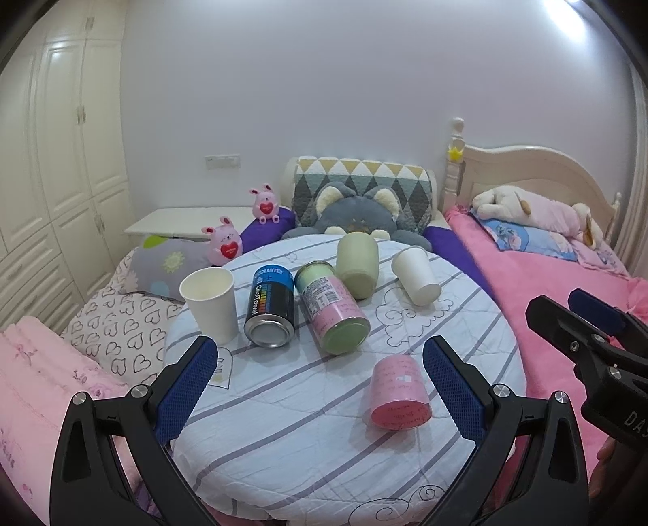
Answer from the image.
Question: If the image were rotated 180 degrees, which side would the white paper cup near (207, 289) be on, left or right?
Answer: Right.

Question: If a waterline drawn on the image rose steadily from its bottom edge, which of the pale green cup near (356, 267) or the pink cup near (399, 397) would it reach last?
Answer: The pale green cup.

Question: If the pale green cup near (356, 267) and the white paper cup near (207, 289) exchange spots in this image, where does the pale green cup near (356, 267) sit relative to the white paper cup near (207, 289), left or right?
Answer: Left.

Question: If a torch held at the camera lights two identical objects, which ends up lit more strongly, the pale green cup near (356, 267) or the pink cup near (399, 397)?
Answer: The pink cup.

